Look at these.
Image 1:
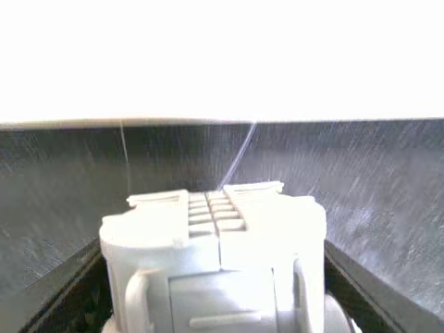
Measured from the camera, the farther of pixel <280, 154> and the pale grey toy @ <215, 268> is pixel <280, 154>.
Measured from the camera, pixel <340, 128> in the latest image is 9 inches away.
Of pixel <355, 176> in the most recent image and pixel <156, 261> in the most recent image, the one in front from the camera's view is pixel <156, 261> in the most recent image.
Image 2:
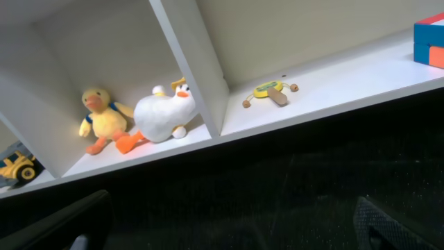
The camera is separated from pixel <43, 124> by 16 inches.
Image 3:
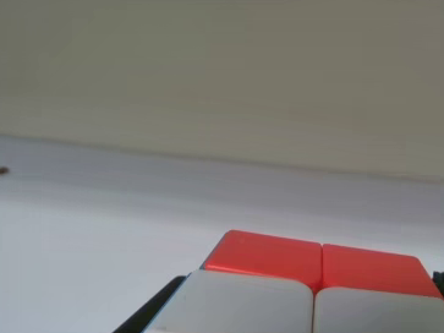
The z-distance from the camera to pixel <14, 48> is 10 inches.
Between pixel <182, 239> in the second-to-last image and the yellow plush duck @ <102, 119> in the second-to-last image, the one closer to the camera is pixel <182, 239> in the second-to-last image.
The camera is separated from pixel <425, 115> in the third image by 9 inches.
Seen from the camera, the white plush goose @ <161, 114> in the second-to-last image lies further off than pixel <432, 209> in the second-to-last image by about 5 inches.
